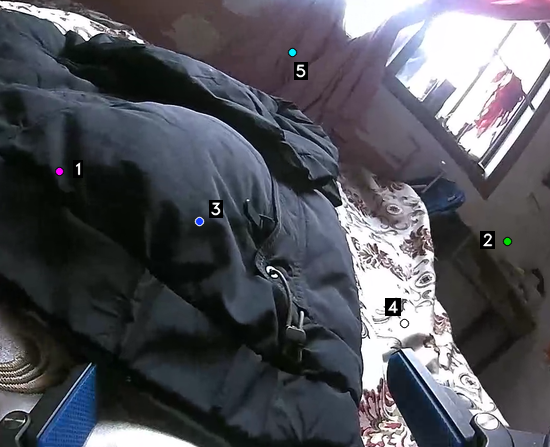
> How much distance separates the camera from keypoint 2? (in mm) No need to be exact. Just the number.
1705
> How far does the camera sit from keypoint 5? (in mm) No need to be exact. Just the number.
1207
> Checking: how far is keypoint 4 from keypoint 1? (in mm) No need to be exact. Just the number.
525
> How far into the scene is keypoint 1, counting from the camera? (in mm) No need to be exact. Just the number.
118
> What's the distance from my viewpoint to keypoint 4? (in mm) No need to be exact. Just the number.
494
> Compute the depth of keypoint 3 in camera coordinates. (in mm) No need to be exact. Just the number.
146
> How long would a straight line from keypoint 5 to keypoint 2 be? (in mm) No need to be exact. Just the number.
1723
